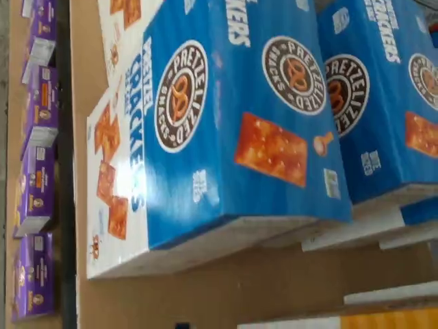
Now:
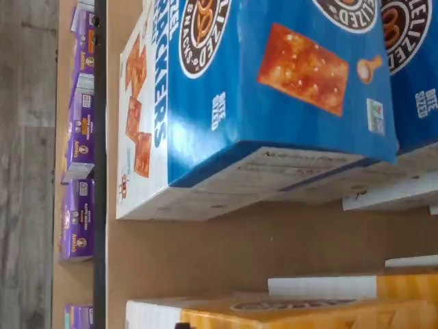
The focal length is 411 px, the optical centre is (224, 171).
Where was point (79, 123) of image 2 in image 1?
[34, 176]
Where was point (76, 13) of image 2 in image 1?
[29, 67]
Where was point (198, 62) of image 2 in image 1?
[176, 138]
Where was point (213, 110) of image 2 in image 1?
[194, 184]
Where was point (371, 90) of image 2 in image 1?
[327, 161]
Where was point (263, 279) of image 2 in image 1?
[234, 323]
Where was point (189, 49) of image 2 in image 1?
[165, 126]
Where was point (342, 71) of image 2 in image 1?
[302, 148]
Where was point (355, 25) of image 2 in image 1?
[309, 108]
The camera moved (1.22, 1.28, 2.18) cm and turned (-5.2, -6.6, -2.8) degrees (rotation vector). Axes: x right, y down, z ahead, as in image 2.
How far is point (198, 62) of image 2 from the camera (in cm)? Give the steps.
In image 1: (176, 138)
Lens distortion: small
Corrected for the turn = (176, 138) rotated by (5.2, 6.6, 2.8) degrees = (226, 99)
Shift in y = 99 - 62 = 37 px
Pixels from centre = 99 - 171 = -72 px
Depth = (focal length * move down - pixels from centre * move ahead) / shift = (411 * 1.28 - (-72) * 2.18) / 37 = (526.08 - (-156.96)) / 37 = 683.04 / 37 = 18.5 cm
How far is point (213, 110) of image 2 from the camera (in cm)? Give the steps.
In image 1: (194, 184)
Lens distortion: small
Corrected for the turn = (194, 184) rotated by (5.2, 6.6, 2.8) degrees = (242, 146)
Shift in y = 146 - 110 = 36 px
Pixels from centre = 146 - 171 = -25 px
Depth = (focal length * move down - pixels from centre * move ahead) / shift = (411 * 1.28 - (-25) * 2.18) / 36 = (526.08 - (-54.5)) / 36 = 580.58 / 36 = 16.1 cm
